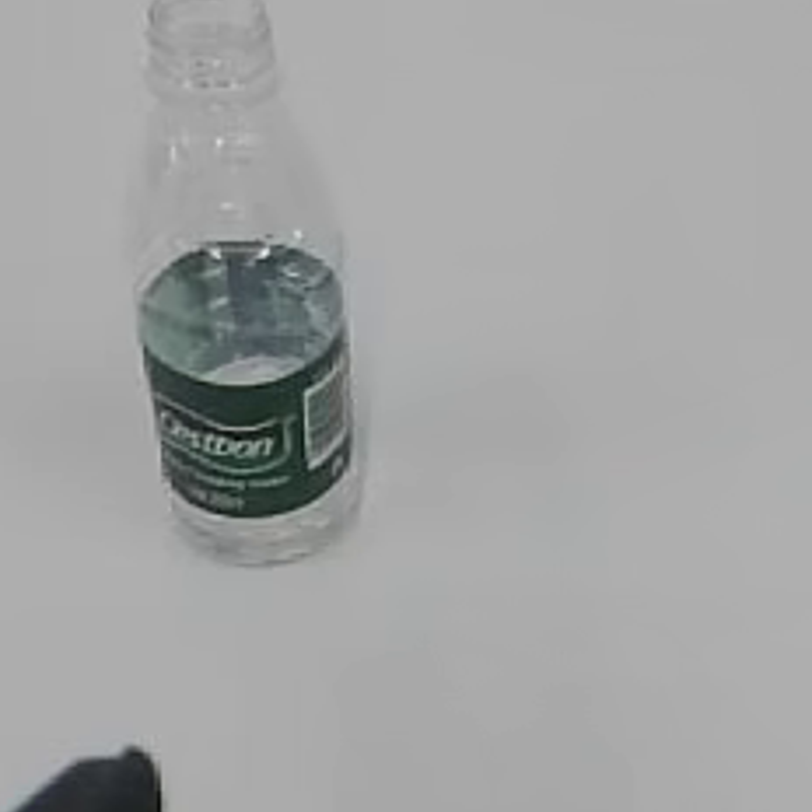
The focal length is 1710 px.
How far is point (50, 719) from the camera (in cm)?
45.1
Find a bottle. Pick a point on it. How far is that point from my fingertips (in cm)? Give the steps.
Where the fingertips would meet: at (600, 809), depth ≈ 12.1 cm
Bottle: at (232, 250), depth ≈ 43.8 cm
Forward = object depth − fingertip depth = 43.8 − 12.1 = 31.7 cm
Right of the fingertips ≈ -9.7 cm
Down from the fingertips ≈ -7.6 cm
Total distance = √(forward² + right² + down²) = √(31.7² + (-9.7)² + (-7.6)²) = 34.0 cm
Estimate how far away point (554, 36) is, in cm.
72.0
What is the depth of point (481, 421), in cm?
54.4
